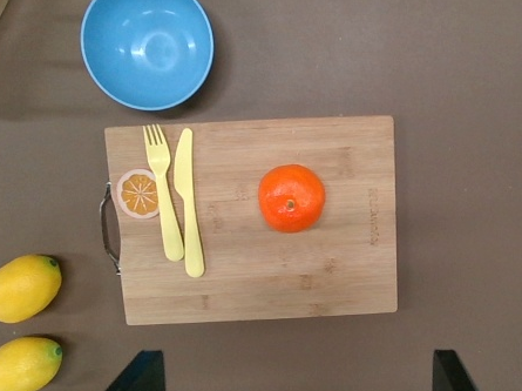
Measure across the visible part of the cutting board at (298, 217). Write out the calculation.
Actual size ≈ 32.3 cm
Edge pixels: (119, 225), (395, 214)
Size in the image = √((395 − 119)² + (225 − 214)²) = 276 px
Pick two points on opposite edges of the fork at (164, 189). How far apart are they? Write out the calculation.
Actual size ≈ 15.8 cm
Edge pixels: (153, 124), (176, 260)
Size in the image = √((176 − 153)² + (260 − 124)²) = 138 px
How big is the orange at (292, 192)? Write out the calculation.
Actual size ≈ 7.2 cm
Edge pixels: (292, 164), (292, 231)
Size in the image = 231 − 164 = 67 px
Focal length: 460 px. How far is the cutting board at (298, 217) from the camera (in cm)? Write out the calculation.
Depth = focal length × actual size / size in the image = 460 × 32.3 / 276 = 53.8 cm
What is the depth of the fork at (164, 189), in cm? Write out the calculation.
Depth = focal length × actual size / size in the image = 460 × 15.8 / 138 = 52.7 cm
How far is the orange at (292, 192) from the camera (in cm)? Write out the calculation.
Depth = focal length × actual size / size in the image = 460 × 7.2 / 67 = 49.4 cm
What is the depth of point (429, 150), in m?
0.543
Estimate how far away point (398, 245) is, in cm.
55.8
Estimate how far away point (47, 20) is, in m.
0.508
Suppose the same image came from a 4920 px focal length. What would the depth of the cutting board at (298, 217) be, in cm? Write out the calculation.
Depth = focal length × actual size / size in the image = 4920 × 32.3 / 276 = 575.8 cm
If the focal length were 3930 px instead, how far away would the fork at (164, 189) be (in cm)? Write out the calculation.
Depth = focal length × actual size / size in the image = 3930 × 15.8 / 138 = 450.0 cm
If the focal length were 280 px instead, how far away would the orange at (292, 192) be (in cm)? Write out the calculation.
Depth = focal length × actual size / size in the image = 280 × 7.2 / 67 = 30.1 cm
